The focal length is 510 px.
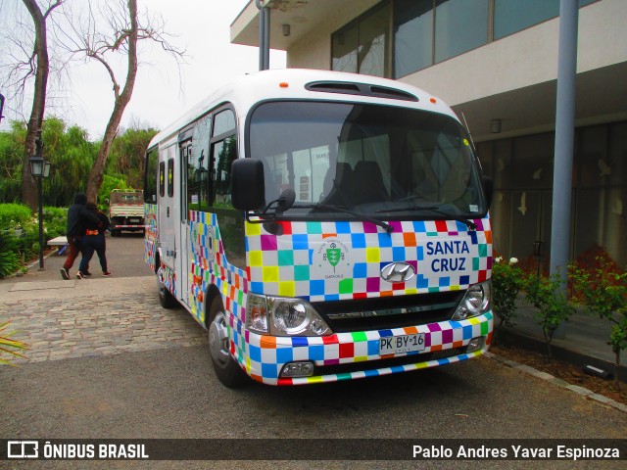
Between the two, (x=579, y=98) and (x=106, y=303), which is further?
(x=106, y=303)

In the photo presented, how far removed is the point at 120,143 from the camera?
45562 mm

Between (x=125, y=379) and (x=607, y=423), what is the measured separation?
426 cm

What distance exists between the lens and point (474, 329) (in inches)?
167

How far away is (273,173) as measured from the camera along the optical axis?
3.93 metres

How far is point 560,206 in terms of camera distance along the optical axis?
19.0ft

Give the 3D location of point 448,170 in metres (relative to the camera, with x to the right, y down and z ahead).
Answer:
(1.20, -0.57, 4.54)

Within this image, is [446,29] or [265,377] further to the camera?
[446,29]

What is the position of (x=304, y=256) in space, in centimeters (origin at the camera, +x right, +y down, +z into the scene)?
(-7, 15, 371)

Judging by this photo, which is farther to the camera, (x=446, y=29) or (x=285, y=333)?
(x=446, y=29)

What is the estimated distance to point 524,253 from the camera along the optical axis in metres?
10.3

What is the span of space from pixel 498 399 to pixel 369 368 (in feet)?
4.53

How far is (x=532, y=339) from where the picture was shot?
5.85 metres

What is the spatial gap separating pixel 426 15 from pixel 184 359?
765 centimetres

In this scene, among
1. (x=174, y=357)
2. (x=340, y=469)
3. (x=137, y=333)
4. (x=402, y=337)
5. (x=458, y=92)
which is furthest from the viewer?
(x=458, y=92)

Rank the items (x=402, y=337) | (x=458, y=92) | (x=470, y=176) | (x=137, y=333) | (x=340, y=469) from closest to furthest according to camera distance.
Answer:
(x=340, y=469), (x=402, y=337), (x=470, y=176), (x=137, y=333), (x=458, y=92)

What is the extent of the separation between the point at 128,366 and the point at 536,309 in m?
5.51

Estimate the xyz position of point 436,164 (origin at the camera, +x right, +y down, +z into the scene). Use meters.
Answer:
(1.08, -0.62, 4.48)

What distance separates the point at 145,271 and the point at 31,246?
5.15 meters

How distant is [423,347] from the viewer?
399 centimetres

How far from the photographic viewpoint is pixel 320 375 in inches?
148

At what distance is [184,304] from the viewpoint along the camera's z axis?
629cm

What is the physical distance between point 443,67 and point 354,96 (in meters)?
4.94
